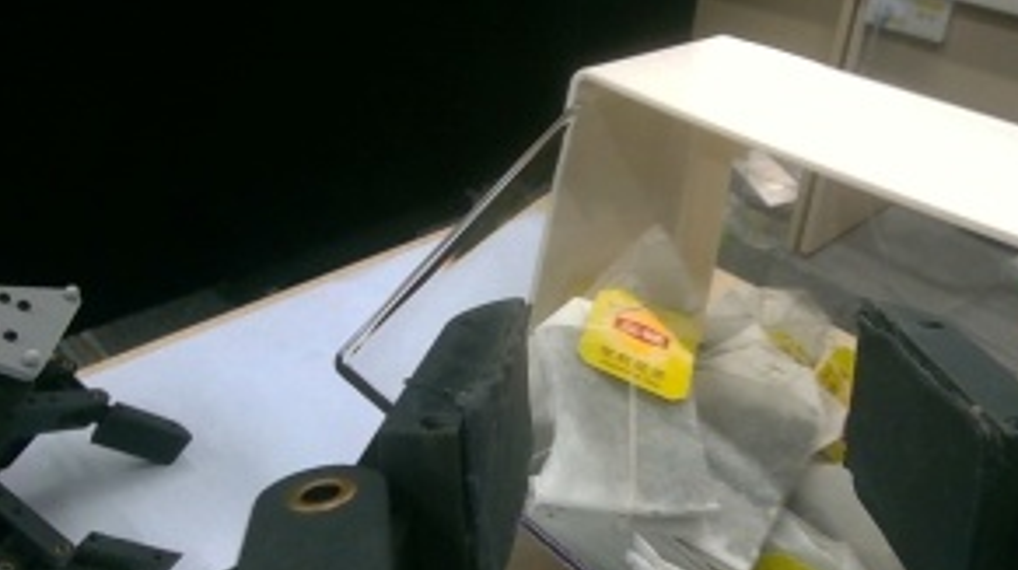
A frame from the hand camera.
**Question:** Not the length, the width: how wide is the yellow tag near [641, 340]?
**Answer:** about 2.7 cm

